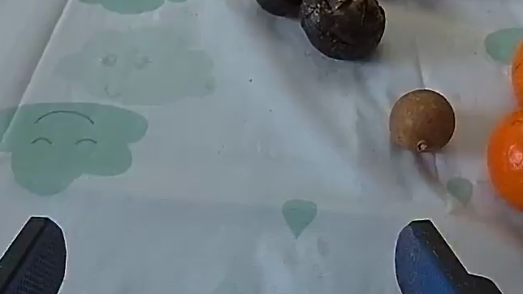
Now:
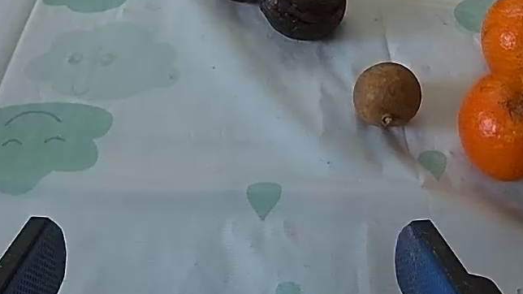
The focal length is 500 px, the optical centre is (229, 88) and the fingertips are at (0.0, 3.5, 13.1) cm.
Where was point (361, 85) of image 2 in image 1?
[398, 110]
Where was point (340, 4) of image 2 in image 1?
[380, 27]
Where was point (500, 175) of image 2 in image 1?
out of view
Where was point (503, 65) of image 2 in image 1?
out of view
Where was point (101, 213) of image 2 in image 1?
[129, 220]
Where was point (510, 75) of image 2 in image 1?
out of view
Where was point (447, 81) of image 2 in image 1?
[478, 111]
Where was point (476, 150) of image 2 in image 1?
[503, 181]
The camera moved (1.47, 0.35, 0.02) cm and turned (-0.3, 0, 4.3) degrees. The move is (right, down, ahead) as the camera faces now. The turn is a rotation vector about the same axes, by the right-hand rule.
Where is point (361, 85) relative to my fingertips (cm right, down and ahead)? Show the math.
Same point in image 1: (398, 110)
Lens distortion: too large to triangulate
Depth ≈ 17.6 cm
Right of the camera ≈ 4.8 cm
Down from the camera ≈ -0.1 cm
From the fingertips = (right, down, depth) - fingertips = (4.8, -0.1, 17.6) - (0.0, 3.5, 13.1) = (4.8, -3.6, 4.5) cm
Between the fingers? no
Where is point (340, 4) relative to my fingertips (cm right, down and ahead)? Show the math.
Same point in image 1: (380, 27)
Lens distortion: small
With the camera's turn undone = (380, 27) rotated by (0.3, 0, -4.3) degrees = (375, 13)
Disparity in x = 375 - 340 = 35 px
Pixels from centre = 375 - 229 = 146 px
Depth = (focal length · move right - pixels from centre · move ahead) / disparity = (500 · 1.47 - 146 · 0.02) / 35 = (735 - 2.92) / 35 = 732.08 / 35 = 20.9 cm
Right of the camera ≈ 4.8 cm
Down from the camera ≈ -3.6 cm
From the fingertips = (right, down, depth) - fingertips = (4.8, -3.6, 20.9) - (0.0, 3.5, 13.1) = (4.8, -7.1, 7.8) cm
Between the fingers? no
